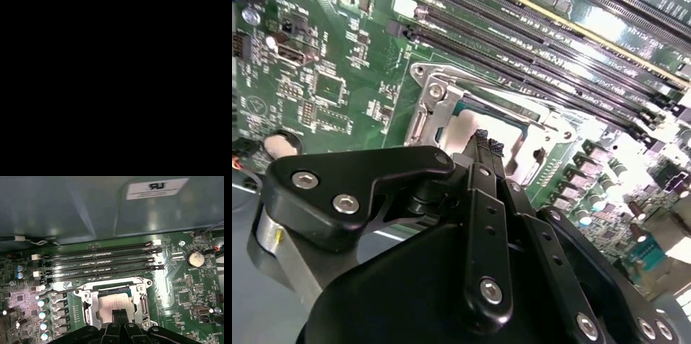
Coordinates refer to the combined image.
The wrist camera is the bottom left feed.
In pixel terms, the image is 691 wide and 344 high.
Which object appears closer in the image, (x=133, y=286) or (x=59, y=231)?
(x=59, y=231)

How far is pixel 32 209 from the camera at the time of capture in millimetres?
87

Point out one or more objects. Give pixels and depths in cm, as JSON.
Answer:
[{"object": "cpu cover", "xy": [140, 298], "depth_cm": 17.7}, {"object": "thin metal rod", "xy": [63, 290], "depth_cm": 18.0}]

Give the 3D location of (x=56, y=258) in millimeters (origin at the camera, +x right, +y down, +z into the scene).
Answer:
(-71, -3, 180)

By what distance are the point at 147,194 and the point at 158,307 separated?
14.9 cm

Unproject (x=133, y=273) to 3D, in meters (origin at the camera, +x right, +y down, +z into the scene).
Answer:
(0.029, 0.016, 0.181)

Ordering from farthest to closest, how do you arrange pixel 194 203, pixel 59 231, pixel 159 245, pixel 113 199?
pixel 159 245 → pixel 59 231 → pixel 194 203 → pixel 113 199

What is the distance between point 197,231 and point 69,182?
18.4 centimetres

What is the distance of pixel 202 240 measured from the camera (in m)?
0.19

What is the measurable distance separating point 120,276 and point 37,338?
13.4 cm

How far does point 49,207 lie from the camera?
0.09 meters

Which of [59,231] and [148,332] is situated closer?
[148,332]

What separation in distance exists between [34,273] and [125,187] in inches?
5.67

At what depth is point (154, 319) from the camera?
181 millimetres

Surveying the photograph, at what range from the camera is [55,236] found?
15.7cm

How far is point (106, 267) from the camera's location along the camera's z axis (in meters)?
0.18

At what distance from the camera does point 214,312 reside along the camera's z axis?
0.18m

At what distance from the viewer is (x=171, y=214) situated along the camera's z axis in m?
0.12
